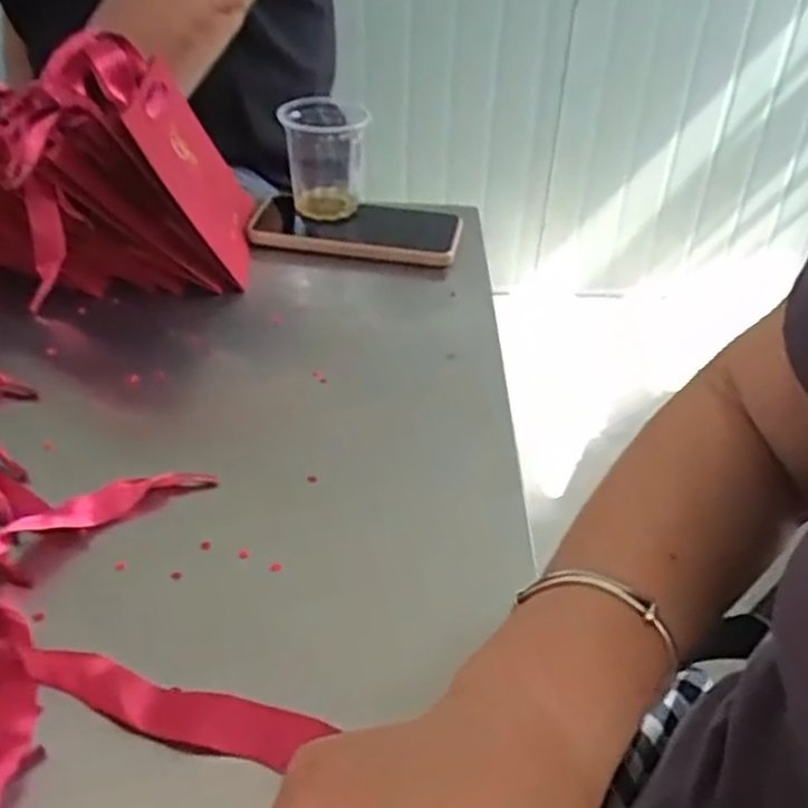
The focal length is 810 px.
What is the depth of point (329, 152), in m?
0.621
